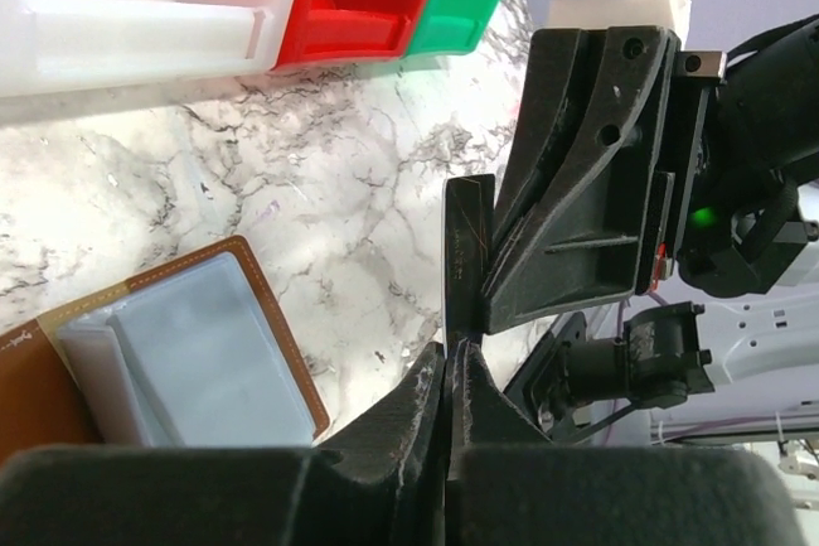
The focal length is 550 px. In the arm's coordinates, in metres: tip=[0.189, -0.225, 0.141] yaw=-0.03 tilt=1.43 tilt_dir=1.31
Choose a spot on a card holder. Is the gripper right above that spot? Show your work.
Card holder: pixel (15, 407)
Where the gripper would land: (185, 404)
Offset right in the image ≈ -0.049 m
Offset up in the image ≈ -0.009 m
Image right, in the arm's axes = (cos(yaw), sin(yaw)) = (cos(-0.03), sin(-0.03)) = (1.000, -0.030)
Image up, in the arm's axes = (-sin(yaw), cos(yaw)) = (0.030, 1.000)
Move = offset right * image right + offset up * image up = -0.049 * (1.000, -0.030) + (-0.009) * (0.030, 1.000) = (-0.049, -0.008) m
Goal = tip + move = (0.189, -0.225) + (-0.049, -0.008) = (0.140, -0.233) m
Distance to move = sqrt((-0.049)^2 + (-0.008)^2) = 0.050 m
Lined up (within 0.02 m)? 0.050 >= 0.02, so no
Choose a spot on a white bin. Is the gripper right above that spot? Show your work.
White bin: pixel (59, 33)
Where the gripper would land: (185, 404)
Offset right in the image ≈ -0.085 m
Offset up in the image ≈ 0.090 m
Image right, in the arm's axes = (cos(yaw), sin(yaw)) = (cos(-0.03), sin(-0.03)) = (1.000, -0.030)
Image up, in the arm's axes = (-sin(yaw), cos(yaw)) = (0.030, 1.000)
Move = offset right * image right + offset up * image up = -0.085 * (1.000, -0.030) + 0.090 * (0.030, 1.000) = (-0.082, 0.093) m
Goal = tip + move = (0.189, -0.225) + (-0.082, 0.093) = (0.107, -0.132) m
Distance to move = sqrt((-0.082)^2 + 0.093^2) = 0.124 m
Lined up (within 0.02 m)? 0.124 >= 0.02, so no
